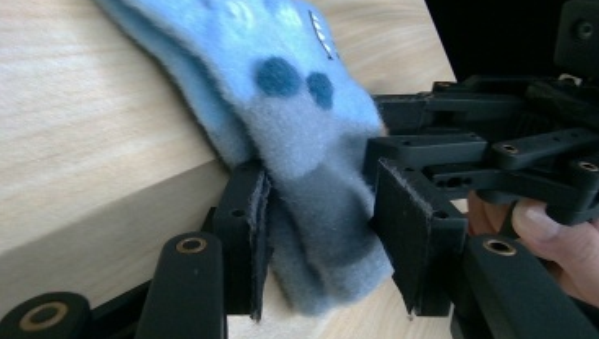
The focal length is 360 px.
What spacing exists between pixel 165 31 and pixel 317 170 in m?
0.049

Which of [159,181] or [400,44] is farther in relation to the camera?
[400,44]

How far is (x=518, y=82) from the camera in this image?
6.98 inches

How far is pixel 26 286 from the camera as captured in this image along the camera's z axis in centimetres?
6.5

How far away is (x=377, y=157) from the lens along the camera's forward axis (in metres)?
0.105

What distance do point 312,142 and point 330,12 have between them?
0.124 metres

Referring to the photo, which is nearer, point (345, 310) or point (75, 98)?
point (75, 98)

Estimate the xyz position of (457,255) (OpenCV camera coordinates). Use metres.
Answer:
(0.030, 0.016, 0.067)

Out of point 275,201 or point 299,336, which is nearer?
point 275,201

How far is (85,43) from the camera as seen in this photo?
0.279 feet

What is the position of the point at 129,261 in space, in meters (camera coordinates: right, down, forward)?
(-0.039, 0.021, 0.080)

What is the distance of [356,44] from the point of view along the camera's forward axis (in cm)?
20.3

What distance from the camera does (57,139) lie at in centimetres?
7.5

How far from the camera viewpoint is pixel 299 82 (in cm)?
9.2

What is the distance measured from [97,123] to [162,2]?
3.2 centimetres

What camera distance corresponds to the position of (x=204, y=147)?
103 millimetres
